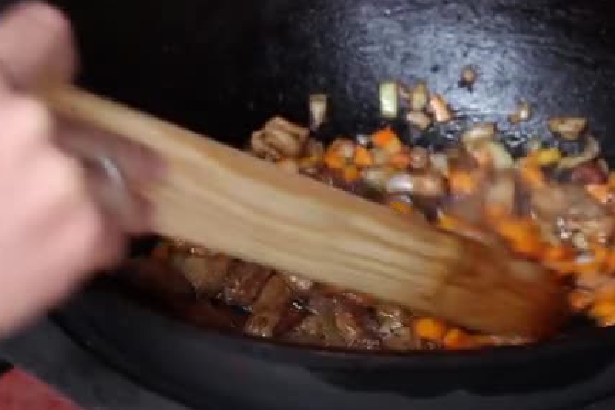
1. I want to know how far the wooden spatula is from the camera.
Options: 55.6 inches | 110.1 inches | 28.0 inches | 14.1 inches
28.0 inches
